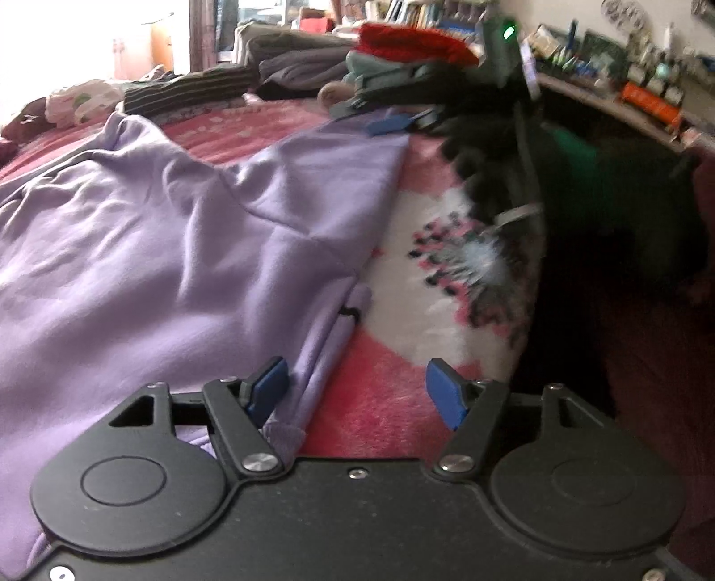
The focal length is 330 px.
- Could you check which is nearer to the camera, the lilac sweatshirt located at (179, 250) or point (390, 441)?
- point (390, 441)
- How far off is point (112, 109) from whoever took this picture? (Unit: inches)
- approx. 20.2 inches
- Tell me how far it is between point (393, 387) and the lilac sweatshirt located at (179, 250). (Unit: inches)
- approx. 6.2 inches
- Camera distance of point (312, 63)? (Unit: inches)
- approx. 18.8 inches
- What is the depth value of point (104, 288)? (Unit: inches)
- approx. 6.4 inches
